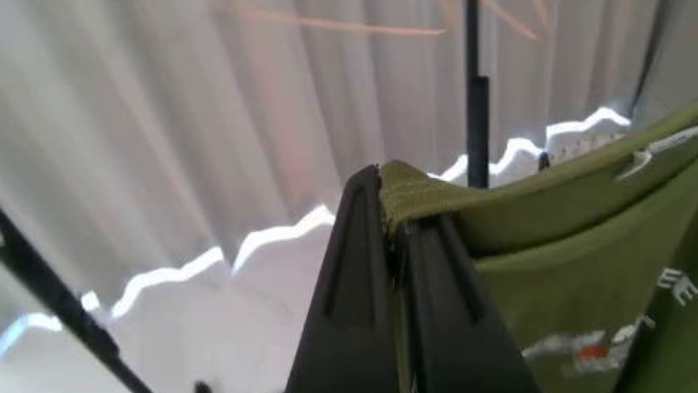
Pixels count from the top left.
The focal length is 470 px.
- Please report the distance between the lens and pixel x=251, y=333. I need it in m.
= 1.33
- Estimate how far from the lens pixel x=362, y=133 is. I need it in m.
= 1.45
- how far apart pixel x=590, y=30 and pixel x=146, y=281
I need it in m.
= 1.70
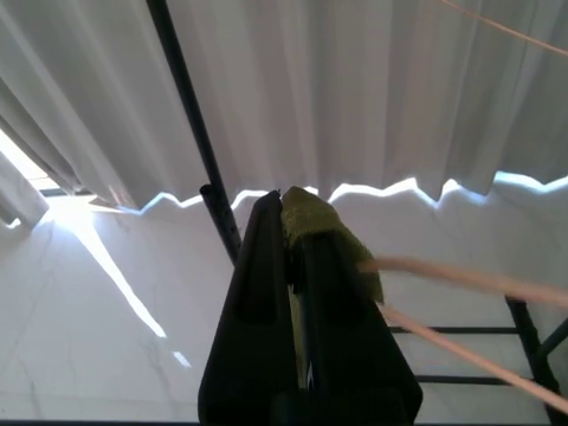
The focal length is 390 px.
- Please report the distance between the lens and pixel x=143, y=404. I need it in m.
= 1.14
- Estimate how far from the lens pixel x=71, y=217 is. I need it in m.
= 1.66
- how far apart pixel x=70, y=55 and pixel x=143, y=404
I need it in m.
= 1.11
